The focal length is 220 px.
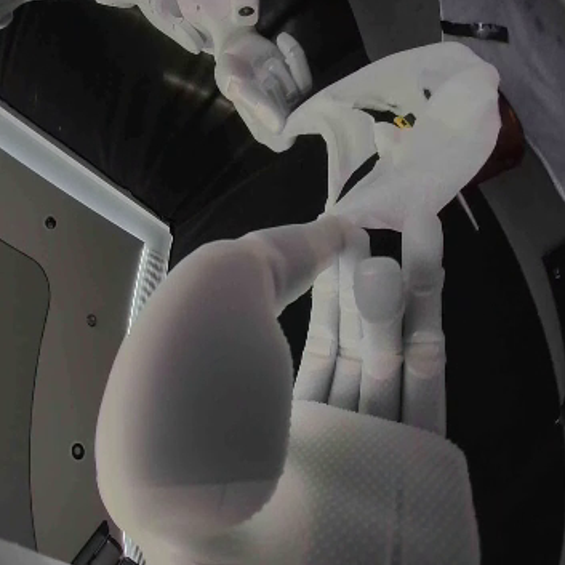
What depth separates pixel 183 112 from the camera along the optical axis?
88.8cm

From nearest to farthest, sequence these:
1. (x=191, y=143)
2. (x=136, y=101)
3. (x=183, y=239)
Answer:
(x=136, y=101), (x=191, y=143), (x=183, y=239)

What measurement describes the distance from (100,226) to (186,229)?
566 mm

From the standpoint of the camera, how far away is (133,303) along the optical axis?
1.12 m

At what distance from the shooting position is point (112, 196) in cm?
107.7

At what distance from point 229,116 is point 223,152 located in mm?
192

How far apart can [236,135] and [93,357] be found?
3.925 ft

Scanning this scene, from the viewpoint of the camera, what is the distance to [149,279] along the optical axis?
1.25m

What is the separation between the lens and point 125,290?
109.4 cm

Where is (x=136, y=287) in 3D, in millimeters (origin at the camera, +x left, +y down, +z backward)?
(895, 13, -1159)

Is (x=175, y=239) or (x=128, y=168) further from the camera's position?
(x=175, y=239)

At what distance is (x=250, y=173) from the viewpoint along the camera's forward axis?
1123mm

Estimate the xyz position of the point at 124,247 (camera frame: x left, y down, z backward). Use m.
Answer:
(0.968, -0.186, -1.118)

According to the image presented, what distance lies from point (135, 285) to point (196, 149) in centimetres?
74.2

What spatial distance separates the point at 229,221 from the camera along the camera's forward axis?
1.13 metres

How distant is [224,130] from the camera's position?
1.01 m
